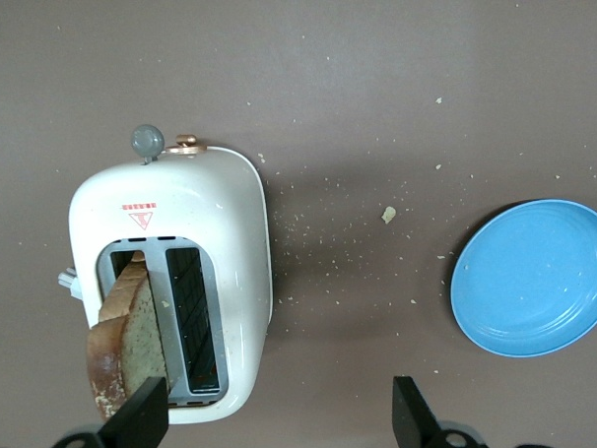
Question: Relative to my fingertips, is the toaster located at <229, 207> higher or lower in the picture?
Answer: Higher

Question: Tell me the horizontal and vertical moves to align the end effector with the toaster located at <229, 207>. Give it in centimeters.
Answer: 4.6 centimetres left, then 7.6 centimetres up

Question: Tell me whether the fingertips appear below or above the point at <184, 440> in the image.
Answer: Above

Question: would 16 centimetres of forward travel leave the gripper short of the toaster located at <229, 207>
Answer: No

